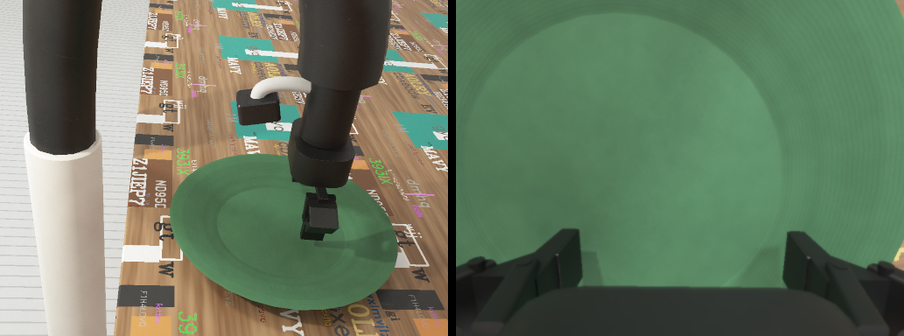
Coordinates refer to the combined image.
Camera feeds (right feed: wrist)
The surface at (579,60) — depth?
Options: 18.8 in | 4.3 in | 9.0 in
-> 4.3 in
i need the depth for the plate at (671,120)
Options: 4.6 in | 8.8 in
-> 4.6 in
Let me know the depth of the surface at (752,137).
Options: 4.6 in | 2.5 in | 1.4 in | 8.5 in
-> 4.6 in
